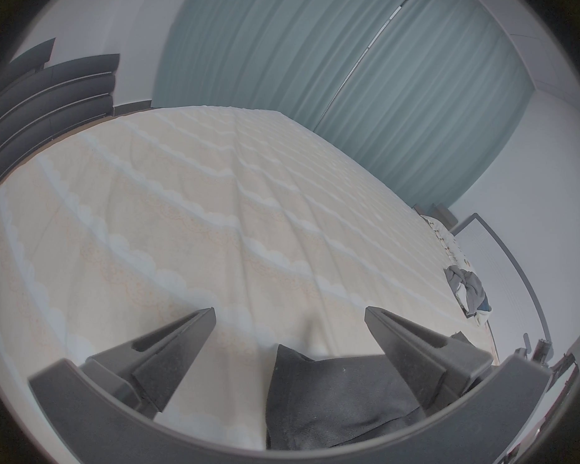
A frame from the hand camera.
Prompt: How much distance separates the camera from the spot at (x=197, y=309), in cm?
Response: Approximately 10 cm.

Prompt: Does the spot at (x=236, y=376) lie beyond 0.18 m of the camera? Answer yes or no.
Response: No.

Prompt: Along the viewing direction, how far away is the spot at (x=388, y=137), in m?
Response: Approximately 1.11 m.

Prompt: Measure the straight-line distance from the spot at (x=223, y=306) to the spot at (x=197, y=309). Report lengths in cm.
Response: Approximately 2 cm.

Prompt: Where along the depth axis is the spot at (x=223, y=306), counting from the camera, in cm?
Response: Approximately 11 cm.

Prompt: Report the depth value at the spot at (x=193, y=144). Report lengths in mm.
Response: Approximately 225 mm.

